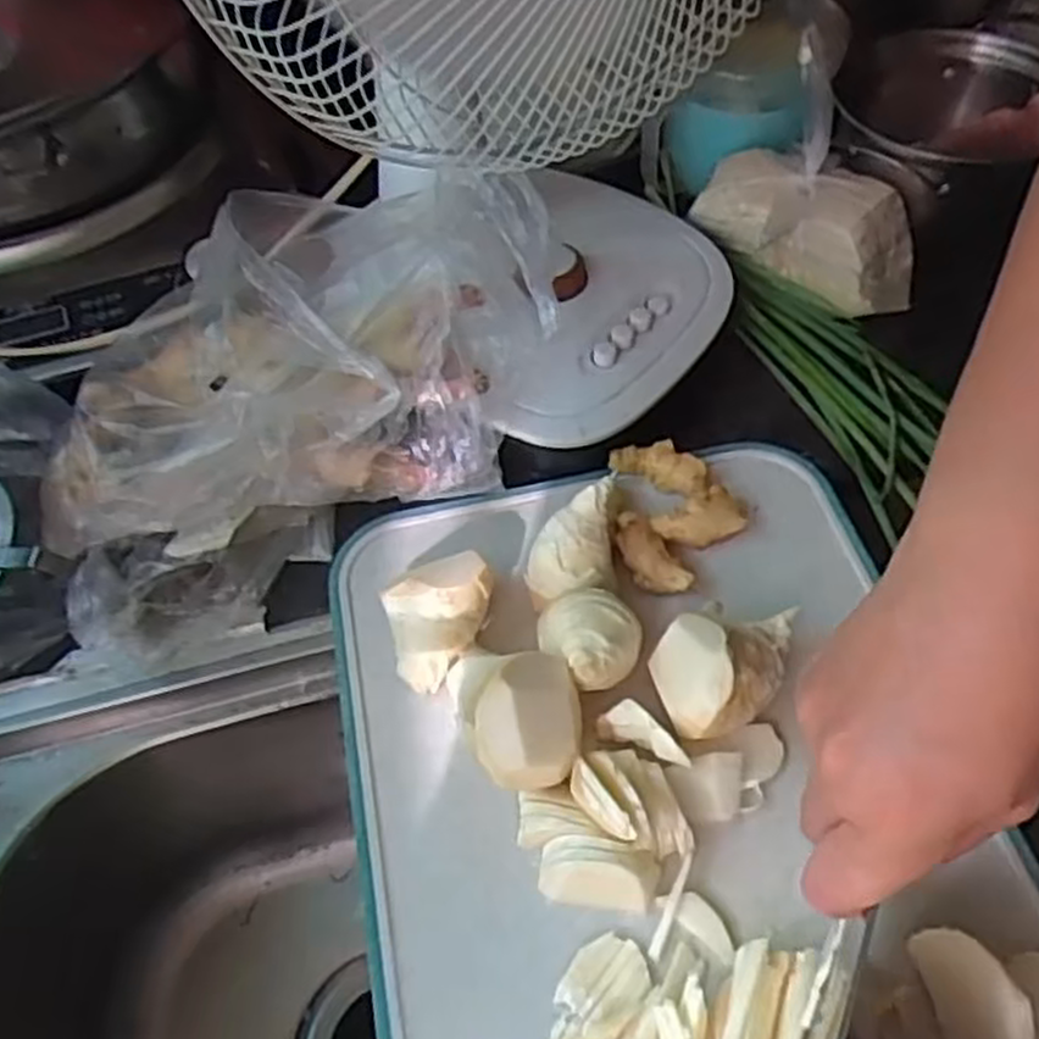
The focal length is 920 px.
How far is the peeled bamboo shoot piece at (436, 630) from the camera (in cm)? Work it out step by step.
Edges: (434, 560), (434, 693)
Physical size ≈ 6.3 cm
Apparent size = 693 - 560 = 133 px
Distance from the camera = focal length × physical size / apparent size = 920 × 6.3 / 133 = 43.6 cm
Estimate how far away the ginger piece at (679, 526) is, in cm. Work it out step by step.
Edges: (669, 440), (669, 594)
Physical size ≈ 8.3 cm
Apparent size = 594 - 440 = 154 px
Distance from the camera = focal length × physical size / apparent size = 920 × 8.3 / 154 = 49.6 cm
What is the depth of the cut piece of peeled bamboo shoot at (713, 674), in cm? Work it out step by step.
Edges: (648, 668), (784, 668)
Physical size ≈ 6.2 cm
Apparent size = 784 - 648 = 136 px
Distance from the camera = focal length × physical size / apparent size = 920 × 6.2 / 136 = 41.9 cm
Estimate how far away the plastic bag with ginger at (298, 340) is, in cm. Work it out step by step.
Edges: (81, 385), (538, 343)
Physical size ≈ 24.6 cm
Apparent size = √((538 - 81)² + (385 - 343)²) = 459 px
Distance from the camera = focal length × physical size / apparent size = 920 × 24.6 / 459 = 49.3 cm
